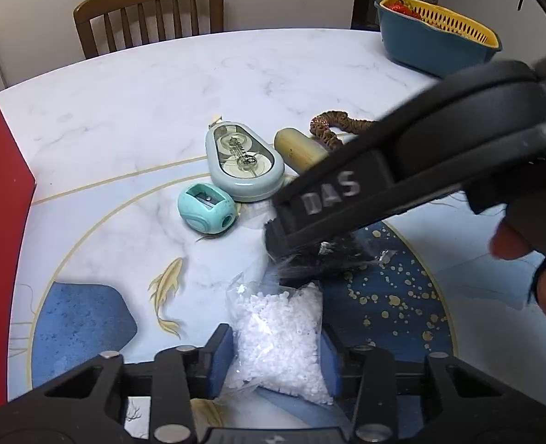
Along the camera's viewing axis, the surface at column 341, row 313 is 7.1 inches out.
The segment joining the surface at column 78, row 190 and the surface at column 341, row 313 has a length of 8.4 inches.
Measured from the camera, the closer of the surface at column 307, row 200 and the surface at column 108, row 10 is the surface at column 307, row 200.
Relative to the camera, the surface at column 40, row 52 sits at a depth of 33.2 inches.
